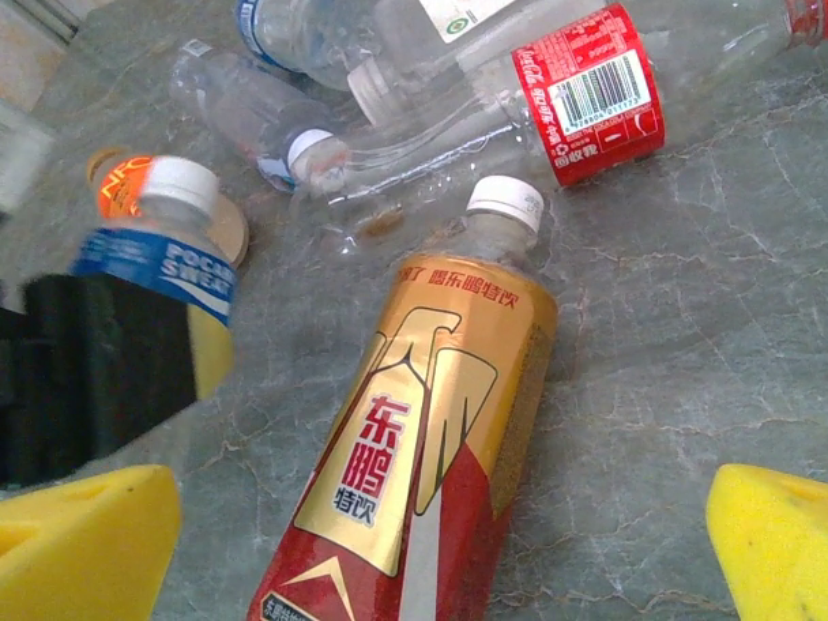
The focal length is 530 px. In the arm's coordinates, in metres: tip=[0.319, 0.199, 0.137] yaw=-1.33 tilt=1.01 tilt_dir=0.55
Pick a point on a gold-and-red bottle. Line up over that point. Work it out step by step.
Gold-and-red bottle: at (436, 377)
Spot straight below the gripper: (588, 531)
Gap right in the picture ≈ -0.028 m
Gap up in the picture ≈ 0.041 m
Picture right, in the arm's axes = (cos(yaw), sin(yaw)) = (cos(-1.33), sin(-1.33)) = (0.238, -0.971)
Picture up, in the arm's axes = (-sin(yaw), cos(yaw)) = (0.971, 0.238)
Move = gap right × picture right + gap up × picture up = -0.028 × (0.238, -0.971) + 0.041 × (0.971, 0.238) = (0.033, 0.037) m
Target = tip + move = (0.319, 0.199) + (0.033, 0.037) = (0.352, 0.236) m
Length of the move = √(0.033² + 0.037²) = 0.050 m
Lined up to begin with (within 0.02 m)? 0.050 ≥ 0.02, so no
